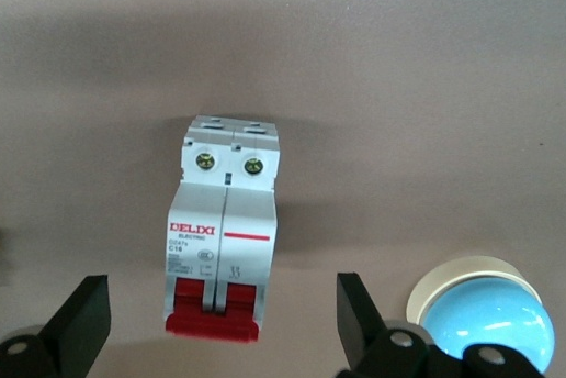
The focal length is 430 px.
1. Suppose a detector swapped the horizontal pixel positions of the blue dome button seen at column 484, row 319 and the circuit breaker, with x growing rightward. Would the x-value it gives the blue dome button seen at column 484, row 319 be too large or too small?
too small
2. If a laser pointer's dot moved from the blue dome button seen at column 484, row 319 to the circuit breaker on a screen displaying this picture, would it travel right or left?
left
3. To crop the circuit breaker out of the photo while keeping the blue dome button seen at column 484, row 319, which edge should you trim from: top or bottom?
top
